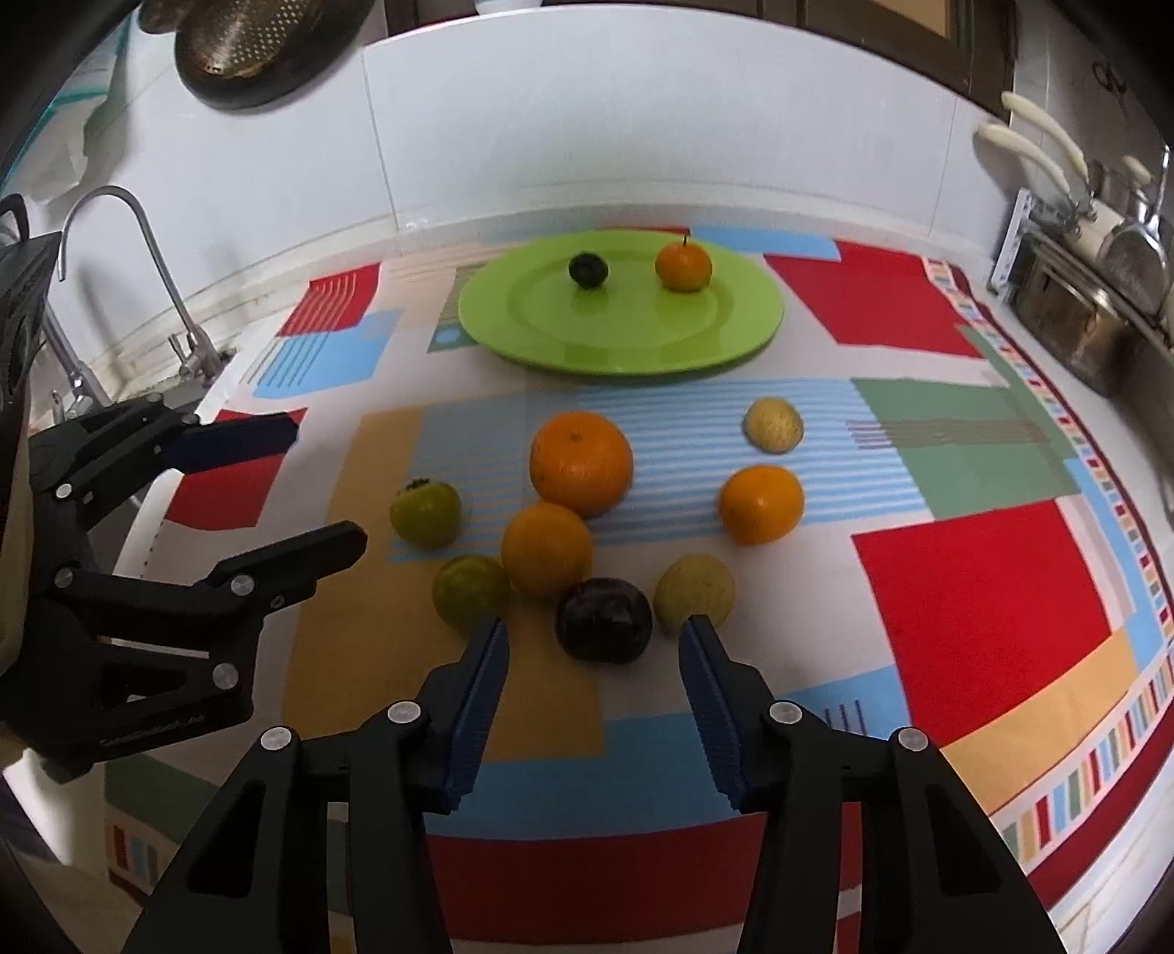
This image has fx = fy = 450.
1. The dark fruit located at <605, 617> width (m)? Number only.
0.030
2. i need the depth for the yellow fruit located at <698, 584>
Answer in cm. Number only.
14.2
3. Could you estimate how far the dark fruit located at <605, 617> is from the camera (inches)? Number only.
5.3
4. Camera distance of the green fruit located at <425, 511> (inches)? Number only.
6.5
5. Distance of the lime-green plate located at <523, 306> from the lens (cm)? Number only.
28.8
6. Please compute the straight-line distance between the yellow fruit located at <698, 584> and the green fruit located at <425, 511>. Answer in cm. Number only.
10.4
